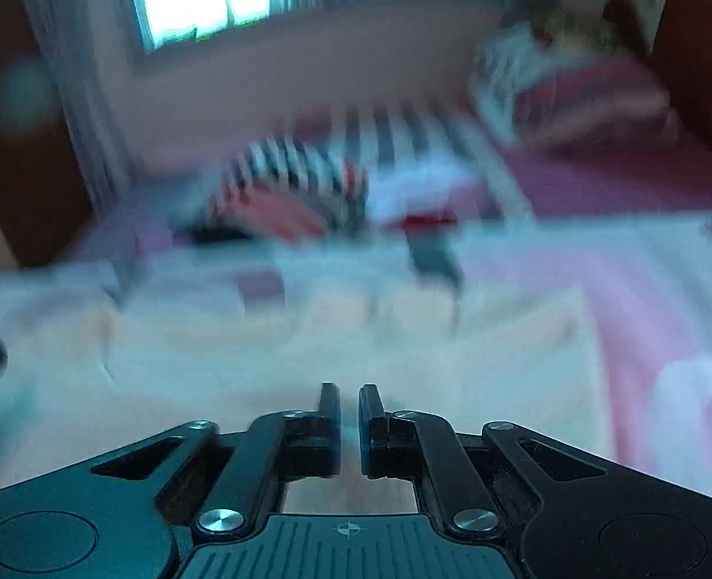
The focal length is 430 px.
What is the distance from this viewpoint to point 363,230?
2.504ft

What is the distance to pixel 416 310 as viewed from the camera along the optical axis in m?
0.22

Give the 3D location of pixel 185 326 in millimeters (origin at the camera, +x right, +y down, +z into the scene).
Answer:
(-101, 22, 243)

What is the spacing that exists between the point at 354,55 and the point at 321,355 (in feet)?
5.25

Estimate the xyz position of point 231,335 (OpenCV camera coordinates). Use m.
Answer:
(-0.068, 0.025, 0.230)

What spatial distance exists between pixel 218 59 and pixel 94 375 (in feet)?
5.42

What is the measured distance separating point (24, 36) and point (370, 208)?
189.0 cm

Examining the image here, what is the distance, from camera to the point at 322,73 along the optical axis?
154.8 cm

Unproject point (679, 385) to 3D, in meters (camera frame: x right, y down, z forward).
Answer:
(0.147, 0.043, 0.153)

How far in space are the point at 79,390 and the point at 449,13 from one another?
170.8 centimetres

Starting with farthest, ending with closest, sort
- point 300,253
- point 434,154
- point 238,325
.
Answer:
point 434,154 > point 300,253 > point 238,325

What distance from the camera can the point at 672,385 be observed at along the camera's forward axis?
6.07 inches

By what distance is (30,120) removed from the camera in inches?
60.67

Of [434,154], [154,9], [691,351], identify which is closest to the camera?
[691,351]

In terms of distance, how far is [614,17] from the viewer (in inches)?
47.46

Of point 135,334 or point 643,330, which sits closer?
point 643,330

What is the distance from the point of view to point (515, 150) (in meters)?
1.06

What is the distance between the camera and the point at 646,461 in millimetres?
130

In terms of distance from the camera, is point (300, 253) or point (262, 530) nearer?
point (262, 530)

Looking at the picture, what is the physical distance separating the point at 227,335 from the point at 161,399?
2.05 inches

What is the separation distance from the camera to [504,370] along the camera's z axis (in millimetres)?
181

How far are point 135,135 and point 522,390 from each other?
6.440 feet

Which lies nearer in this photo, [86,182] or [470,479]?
[470,479]
